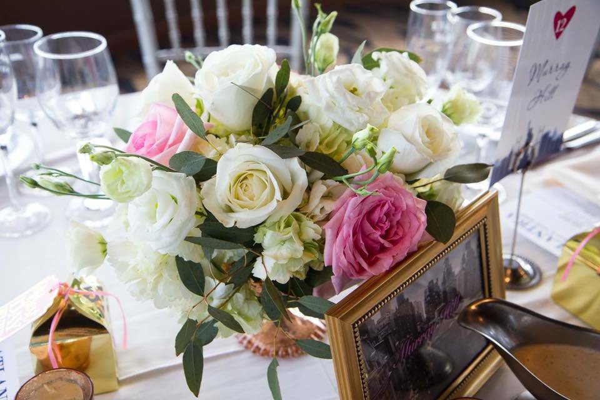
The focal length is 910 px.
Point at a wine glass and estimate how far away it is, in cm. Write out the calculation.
Pixel: (79, 101)
Edges: (69, 32), (95, 223)
Size in the image = √((95 - 69)² + (223 - 32)²) = 193 px
Actual size ≈ 17.2 cm
Distance from the camera = focal length × actual size / size in the image = 910 × 17.2 / 193 = 81.1 cm
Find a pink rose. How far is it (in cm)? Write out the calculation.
Pixel: (372, 230)
Edges: (332, 277), (411, 194)
Size in the image = √((411 - 332)² + (277 - 194)²) = 115 px
Actual size ≈ 6.9 cm
Distance from the camera = focal length × actual size / size in the image = 910 × 6.9 / 115 = 54.6 cm
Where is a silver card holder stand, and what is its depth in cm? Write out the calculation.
Pixel: (513, 262)
Edges: (519, 289), (523, 145)
Size in the image = √((523 - 519)² + (289 - 145)²) = 144 px
Actual size ≈ 11.8 cm
Distance from the camera = focal length × actual size / size in the image = 910 × 11.8 / 144 = 74.6 cm
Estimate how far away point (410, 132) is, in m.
0.558
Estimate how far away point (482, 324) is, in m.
0.615
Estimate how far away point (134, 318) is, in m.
0.714
